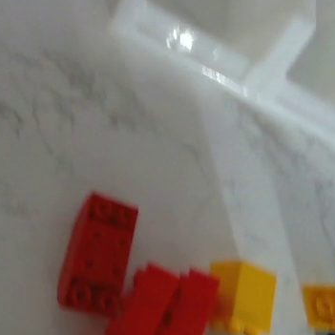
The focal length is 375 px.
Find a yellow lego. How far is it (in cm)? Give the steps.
Position in the image: (243, 298)
Opposite edges: (243, 261), (243, 334)
Apparent size = 334 − 261 = 73 px
Physical size ≈ 4.4 cm
Distance from the camera = focal length × physical size ÷ apparent size = 375 × 4.4 ÷ 73 = 22.6 cm
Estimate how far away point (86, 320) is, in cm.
21.2
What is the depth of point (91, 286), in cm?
19.8
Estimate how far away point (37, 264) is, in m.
0.207
